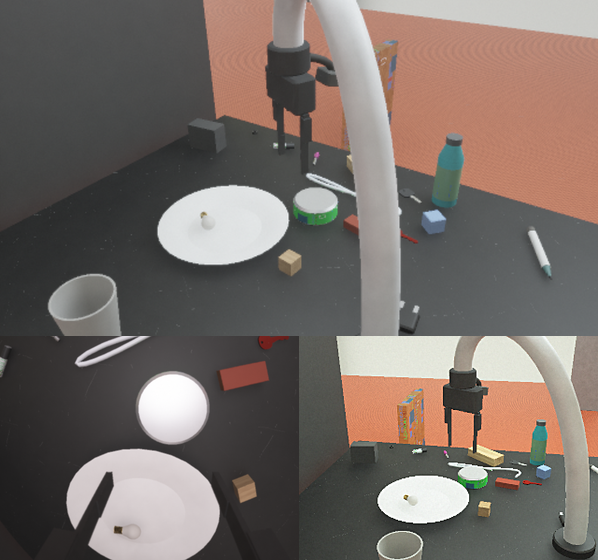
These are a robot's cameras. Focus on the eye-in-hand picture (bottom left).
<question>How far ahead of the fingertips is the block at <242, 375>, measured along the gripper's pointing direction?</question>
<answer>0.104 m</answer>
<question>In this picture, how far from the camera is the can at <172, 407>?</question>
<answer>0.220 m</answer>
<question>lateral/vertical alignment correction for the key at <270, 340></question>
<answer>0.149 m right; 0.133 m up</answer>
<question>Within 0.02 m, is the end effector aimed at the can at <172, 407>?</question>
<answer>No</answer>
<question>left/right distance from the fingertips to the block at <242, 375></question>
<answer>0.100 m right</answer>
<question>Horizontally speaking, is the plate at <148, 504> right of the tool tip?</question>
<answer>No</answer>
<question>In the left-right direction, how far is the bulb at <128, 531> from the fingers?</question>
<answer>0.052 m left</answer>
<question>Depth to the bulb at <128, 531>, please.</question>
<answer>0.270 m</answer>
